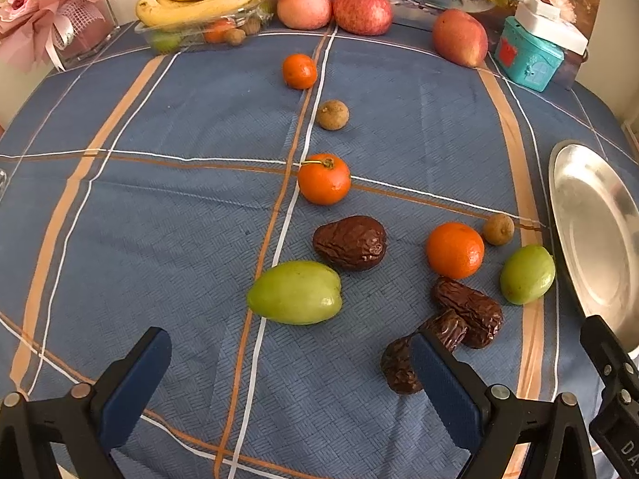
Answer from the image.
Query: Which direction of camera yaw, left or right, would bring the dark wrinkled dried fruit at (x=478, y=309) closer to the middle of the image?
Result: right
Query: Which edge should a side-to-side scan start from, right or left, if the green fruit at (x=299, y=292) is meant to come after the dark wrinkled dried fruit at (x=478, y=309)?
Result: right
